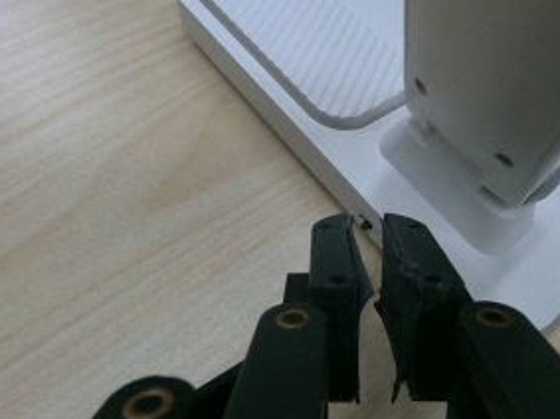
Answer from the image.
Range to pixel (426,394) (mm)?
78 mm.
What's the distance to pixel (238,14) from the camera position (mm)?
150 mm.
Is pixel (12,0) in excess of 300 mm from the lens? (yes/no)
No.
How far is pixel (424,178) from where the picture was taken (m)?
0.118 m.
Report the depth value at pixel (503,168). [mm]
77 mm.
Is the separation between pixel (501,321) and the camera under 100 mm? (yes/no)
Yes.
